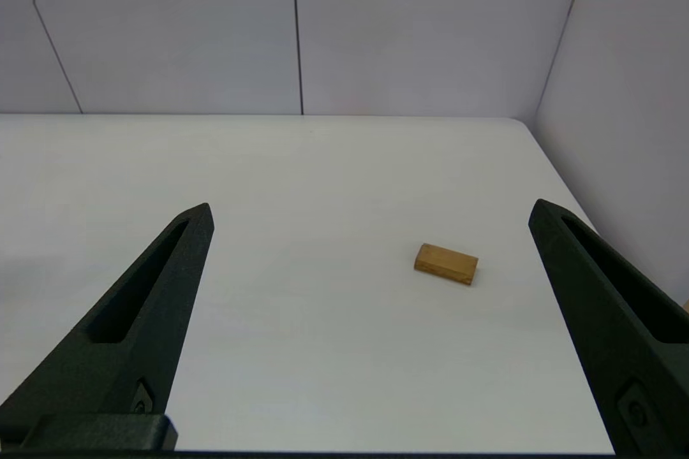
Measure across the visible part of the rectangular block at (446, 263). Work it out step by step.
Real size ~ 5.9 cm
Edge pixels: (417, 255), (475, 272)
Apparent size = sqrt((475 - 417)**2 + (272 - 255)**2) = 60 px
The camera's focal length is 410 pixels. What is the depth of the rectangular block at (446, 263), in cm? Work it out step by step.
Distance = focal length * real size / apparent size = 410 * 5.9 / 60 = 40.3 cm
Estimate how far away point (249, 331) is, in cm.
37.1
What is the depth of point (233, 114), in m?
0.721
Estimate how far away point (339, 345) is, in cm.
35.8
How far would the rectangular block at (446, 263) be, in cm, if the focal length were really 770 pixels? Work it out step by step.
Distance = focal length * real size / apparent size = 770 * 5.9 / 60 = 75.7 cm
